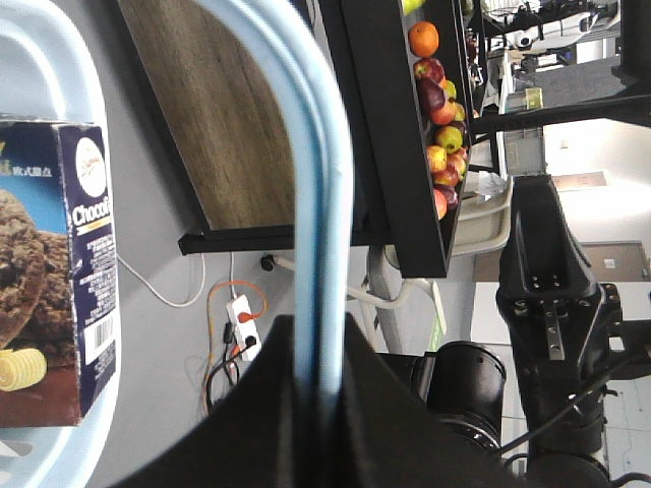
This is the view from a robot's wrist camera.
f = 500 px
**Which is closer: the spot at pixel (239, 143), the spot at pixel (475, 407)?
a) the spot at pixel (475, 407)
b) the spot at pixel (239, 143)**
a)

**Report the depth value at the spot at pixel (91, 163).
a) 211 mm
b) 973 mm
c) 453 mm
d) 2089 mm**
a)

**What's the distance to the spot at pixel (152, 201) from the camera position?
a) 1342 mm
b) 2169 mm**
a)

